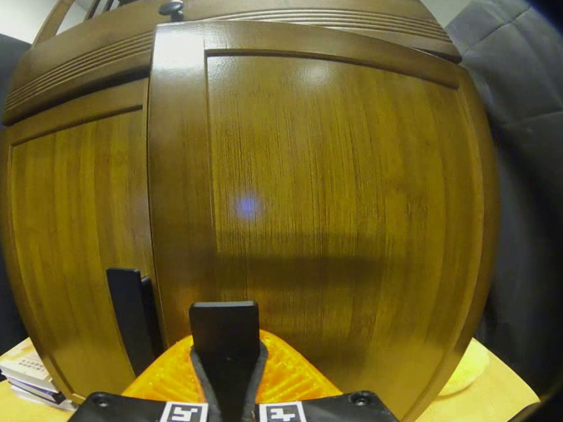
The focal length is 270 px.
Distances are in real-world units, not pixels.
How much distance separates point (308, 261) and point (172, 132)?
119 mm

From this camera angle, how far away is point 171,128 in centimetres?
13.7

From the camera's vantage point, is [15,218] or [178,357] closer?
[178,357]

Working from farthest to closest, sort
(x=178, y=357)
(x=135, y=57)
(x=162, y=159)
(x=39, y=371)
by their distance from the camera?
(x=39, y=371) → (x=135, y=57) → (x=162, y=159) → (x=178, y=357)

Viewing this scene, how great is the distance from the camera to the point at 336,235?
0.530ft

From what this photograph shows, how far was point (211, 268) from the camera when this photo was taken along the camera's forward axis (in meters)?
0.149

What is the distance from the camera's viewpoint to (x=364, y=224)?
163 mm

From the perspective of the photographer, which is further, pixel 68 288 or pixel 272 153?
pixel 68 288

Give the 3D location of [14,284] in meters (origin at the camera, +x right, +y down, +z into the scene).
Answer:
(-0.331, 0.109, 0.199)

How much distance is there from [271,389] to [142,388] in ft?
0.160

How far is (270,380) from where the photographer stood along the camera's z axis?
8.5cm

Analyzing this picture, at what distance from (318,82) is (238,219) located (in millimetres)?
109

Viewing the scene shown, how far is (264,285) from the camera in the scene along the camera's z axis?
0.159 metres

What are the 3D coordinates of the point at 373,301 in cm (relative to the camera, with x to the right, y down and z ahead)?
(6.7, 7.0, 17.0)

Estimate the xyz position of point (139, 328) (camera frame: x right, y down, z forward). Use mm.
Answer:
(-108, 107, 171)

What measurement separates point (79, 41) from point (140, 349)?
1.293 feet

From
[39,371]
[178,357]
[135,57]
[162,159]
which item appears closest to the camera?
[178,357]

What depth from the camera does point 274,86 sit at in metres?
0.147

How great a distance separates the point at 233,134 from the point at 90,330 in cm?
26.8

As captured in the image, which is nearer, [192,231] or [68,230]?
[192,231]

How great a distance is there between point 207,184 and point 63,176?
17.6 cm

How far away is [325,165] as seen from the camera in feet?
0.514

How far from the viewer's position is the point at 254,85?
14.6 cm
